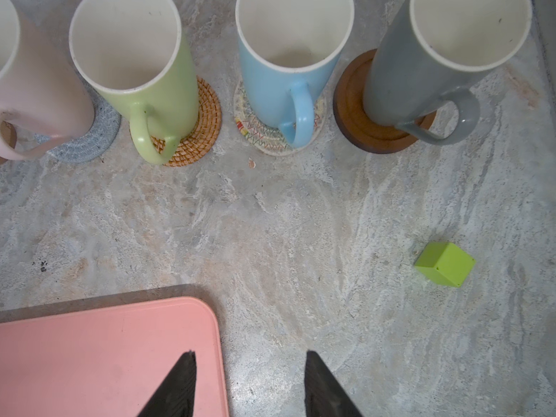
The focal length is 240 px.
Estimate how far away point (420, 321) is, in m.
0.255
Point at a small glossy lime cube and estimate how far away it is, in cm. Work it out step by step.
Pixel: (446, 264)
Endpoints: (433, 281), (456, 245)
Apparent span = sqrt((456 - 433)**2 + (281 - 245)**2) = 43 px
Actual span ~ 4.0 cm
Depth = focal length * actual span / apparent span = 240 * 4.0 / 43 = 22.3 cm
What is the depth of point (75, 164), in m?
0.284
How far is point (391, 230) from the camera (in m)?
0.263
